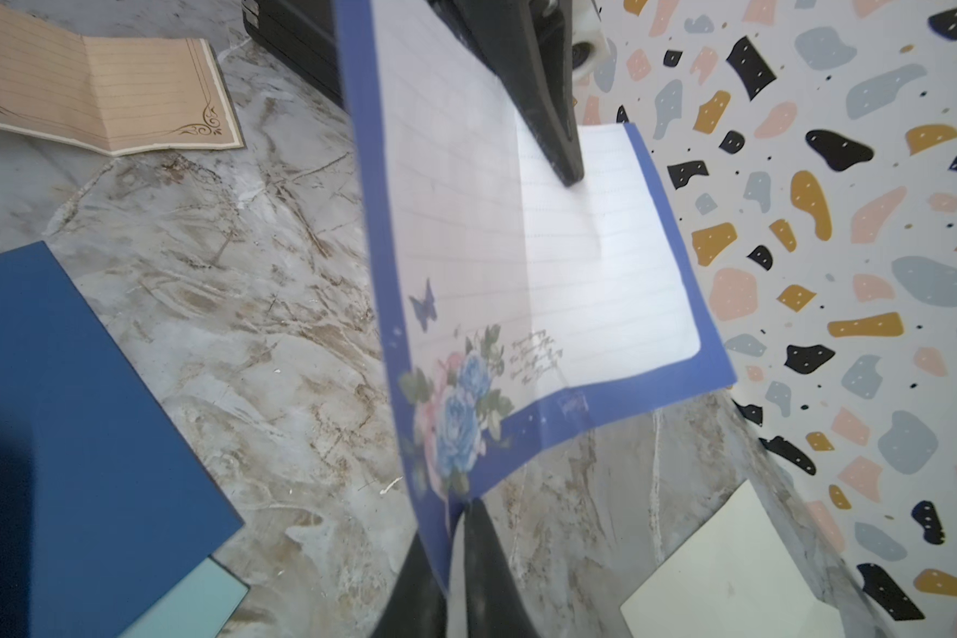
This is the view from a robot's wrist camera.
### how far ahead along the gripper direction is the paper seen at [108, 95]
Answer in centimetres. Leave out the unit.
28

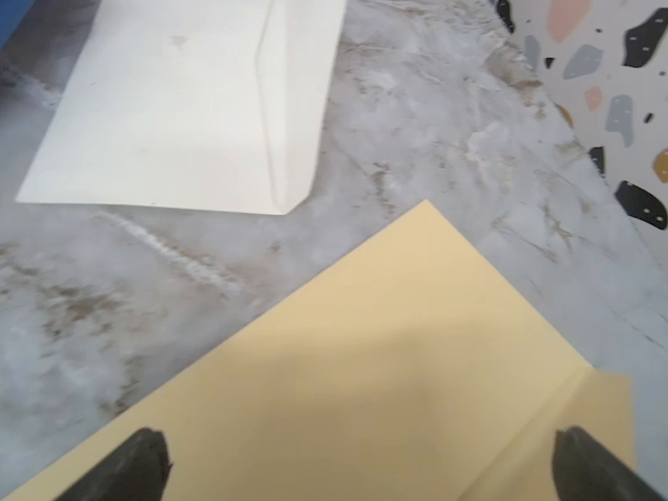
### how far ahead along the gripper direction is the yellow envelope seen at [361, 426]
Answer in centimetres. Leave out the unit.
4

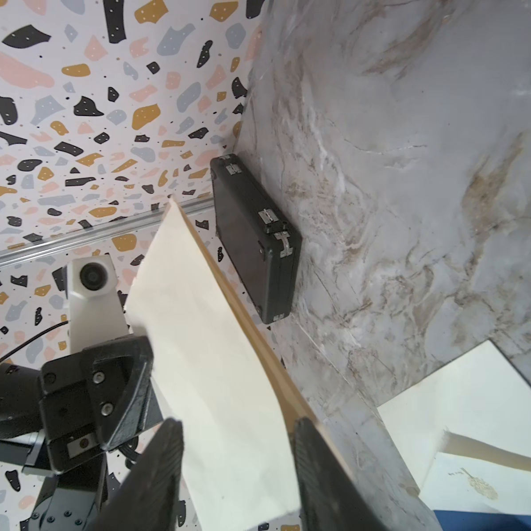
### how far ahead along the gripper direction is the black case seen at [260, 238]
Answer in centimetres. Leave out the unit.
39

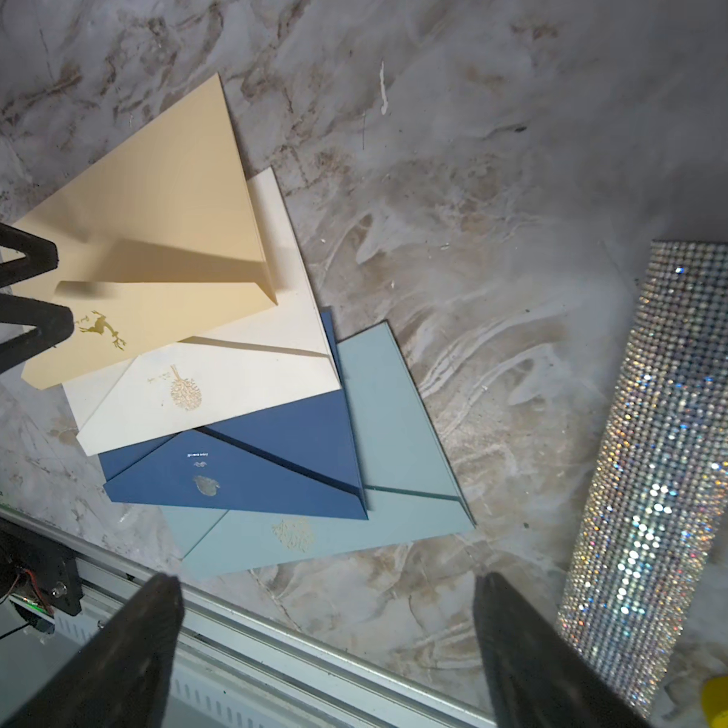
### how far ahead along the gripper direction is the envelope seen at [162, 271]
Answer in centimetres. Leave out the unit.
18

